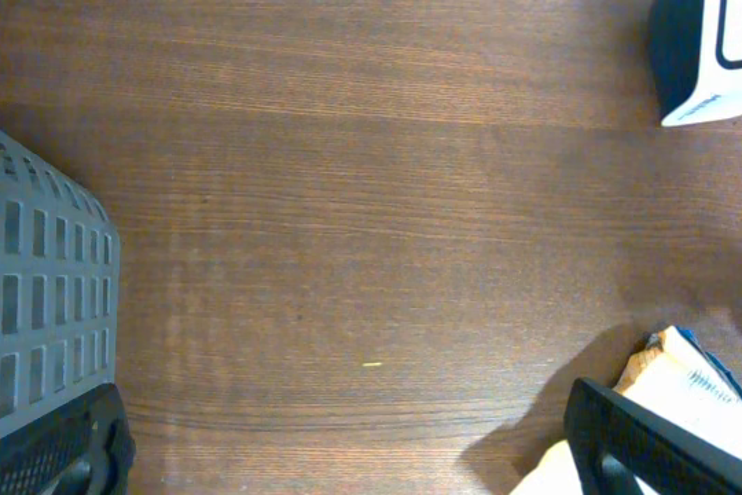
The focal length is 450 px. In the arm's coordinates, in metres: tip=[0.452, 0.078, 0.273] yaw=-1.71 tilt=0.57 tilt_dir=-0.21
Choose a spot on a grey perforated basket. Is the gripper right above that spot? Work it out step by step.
Grey perforated basket: at (13, 238)
Going straight down, the gripper lands at: (333, 326)
Gap right in the image ≈ -0.149 m
Gap up in the image ≈ 0.049 m
Image right, in the arm's axes = (cos(yaw), sin(yaw)) = (cos(-1.71), sin(-1.71)) = (-0.139, -0.990)
Image up, in the arm's axes = (-sin(yaw), cos(yaw)) = (0.990, -0.139)
Move = gap right * image right + gap up * image up = -0.149 * (-0.139, -0.990) + 0.049 * (0.990, -0.139) = (0.069, 0.141) m
Target = tip + move = (0.452, 0.078) + (0.069, 0.141) = (0.521, 0.219) m
Distance to move = sqrt(0.069^2 + 0.141^2) = 0.157 m
Lined up (within 0.02 m)? 0.157 >= 0.02, so no
